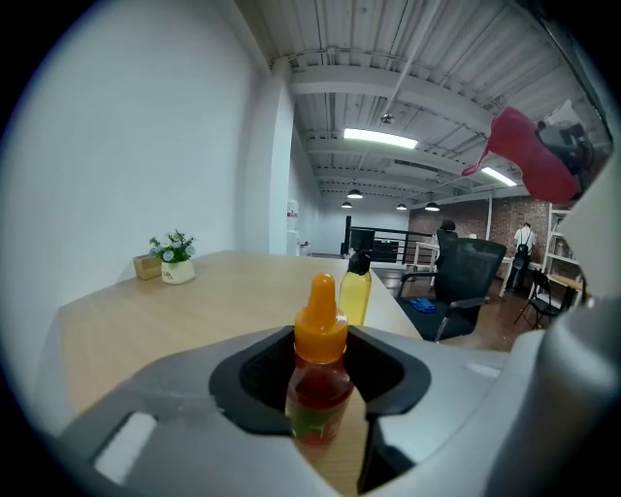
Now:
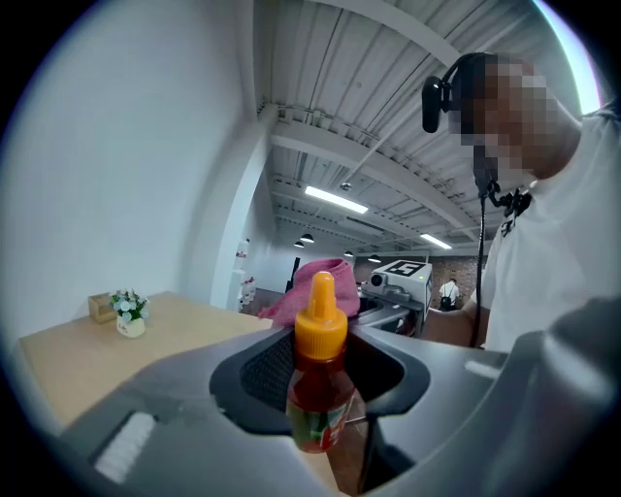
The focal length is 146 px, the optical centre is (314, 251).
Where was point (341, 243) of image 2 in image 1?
[391, 195]
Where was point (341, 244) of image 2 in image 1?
[391, 196]
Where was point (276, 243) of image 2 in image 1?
[323, 209]
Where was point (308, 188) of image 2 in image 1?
[346, 132]
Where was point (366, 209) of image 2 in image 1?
[415, 142]
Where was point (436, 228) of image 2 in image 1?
[496, 161]
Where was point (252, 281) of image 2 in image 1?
[307, 245]
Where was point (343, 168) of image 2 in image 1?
[380, 99]
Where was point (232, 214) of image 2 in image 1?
[274, 166]
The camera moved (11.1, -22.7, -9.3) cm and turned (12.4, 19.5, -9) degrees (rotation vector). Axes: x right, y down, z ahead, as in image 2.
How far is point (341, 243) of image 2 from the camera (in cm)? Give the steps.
Match in image 1: (391, 195)
Lens distortion: too large to triangulate
Estimated depth ≈ 456.5 cm
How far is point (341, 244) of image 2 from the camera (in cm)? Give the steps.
Match in image 1: (391, 196)
Lens distortion: too large to triangulate
Estimated depth ≈ 456.6 cm
